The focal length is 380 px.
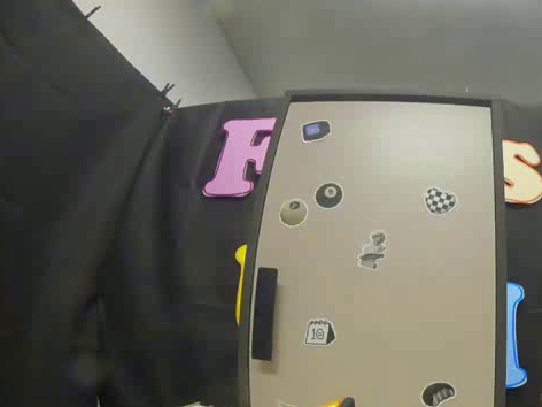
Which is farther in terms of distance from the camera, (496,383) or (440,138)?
(440,138)

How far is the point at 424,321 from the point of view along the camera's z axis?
0.425 metres

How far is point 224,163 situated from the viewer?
1.172 metres

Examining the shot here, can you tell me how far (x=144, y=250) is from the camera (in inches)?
44.37

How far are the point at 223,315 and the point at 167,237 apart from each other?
342 mm

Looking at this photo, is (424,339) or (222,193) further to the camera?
(222,193)

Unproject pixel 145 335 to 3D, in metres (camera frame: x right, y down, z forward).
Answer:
(-0.407, 0.391, 1.009)

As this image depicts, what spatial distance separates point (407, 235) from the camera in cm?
47.8

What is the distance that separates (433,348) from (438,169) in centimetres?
28.9

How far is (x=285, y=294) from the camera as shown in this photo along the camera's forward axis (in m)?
0.509

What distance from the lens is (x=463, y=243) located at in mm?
444

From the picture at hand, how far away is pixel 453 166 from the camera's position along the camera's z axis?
0.493m

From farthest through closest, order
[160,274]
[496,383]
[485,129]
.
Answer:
1. [160,274]
2. [485,129]
3. [496,383]

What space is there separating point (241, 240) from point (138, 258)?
363 millimetres

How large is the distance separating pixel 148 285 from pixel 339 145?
0.779 m

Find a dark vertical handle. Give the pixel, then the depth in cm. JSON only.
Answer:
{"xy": [264, 312], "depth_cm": 49.2}

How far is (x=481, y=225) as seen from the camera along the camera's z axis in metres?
0.443

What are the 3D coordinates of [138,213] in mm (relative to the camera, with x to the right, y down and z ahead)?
(-449, 18, 1192)
